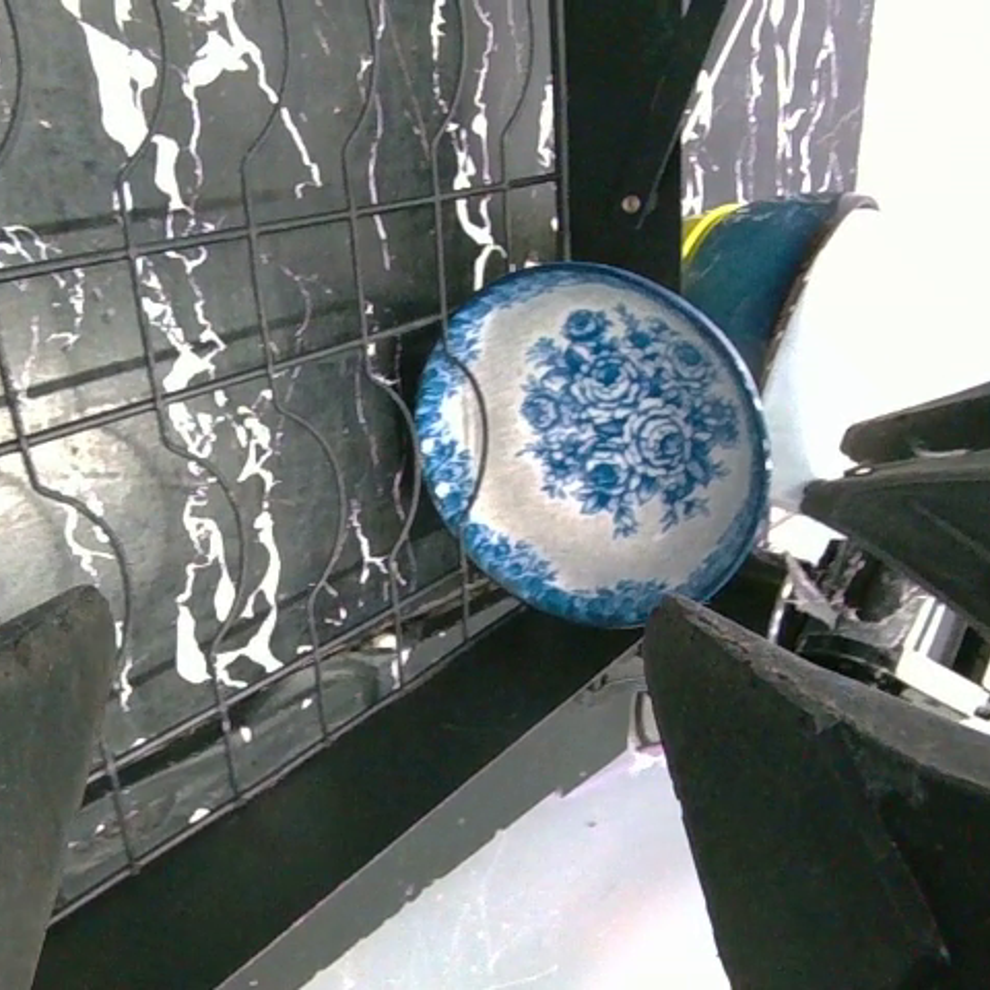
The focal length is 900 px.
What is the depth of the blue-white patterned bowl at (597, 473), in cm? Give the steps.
True size ≈ 11.5 cm
Opposite edges: (438, 506), (750, 377)
Size in pixels = √((750 − 438)² + (506 − 377)²) = 338 px
Depth = focal length × true size / size in pixels = 900 × 11.5 / 338 = 30.6 cm
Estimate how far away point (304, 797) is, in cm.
29.3
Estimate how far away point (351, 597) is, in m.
0.320
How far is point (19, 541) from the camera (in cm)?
22.8
